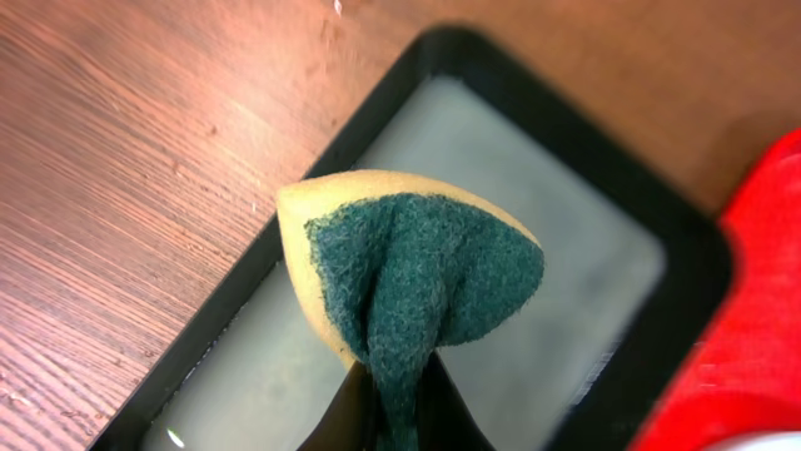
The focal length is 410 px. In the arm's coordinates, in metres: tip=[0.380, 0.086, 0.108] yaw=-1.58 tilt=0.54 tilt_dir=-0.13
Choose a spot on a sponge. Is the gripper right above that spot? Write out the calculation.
Sponge: pixel (416, 262)
Going straight down, the gripper lands at: (396, 369)
Error right in the picture ≈ 0.003 m
Error up in the picture ≈ 0.025 m
Picture right, in the arm's axes = (cos(yaw), sin(yaw)) = (cos(-1.58), sin(-1.58)) = (-0.009, -1.000)
Picture up, in the arm's axes = (-sin(yaw), cos(yaw)) = (1.000, -0.009)
Move = error right × picture right + error up × picture up = 0.003 × (-0.009, -1.000) + 0.025 × (1.000, -0.009) = (0.025, -0.003) m
Goal = tip + move = (0.380, 0.086) + (0.025, -0.003) = (0.405, 0.083) m
Distance to move = √(0.025² + (-0.003)²) = 0.025 m
Lined up (within 0.02 m)? 0.025 ≥ 0.02, so no
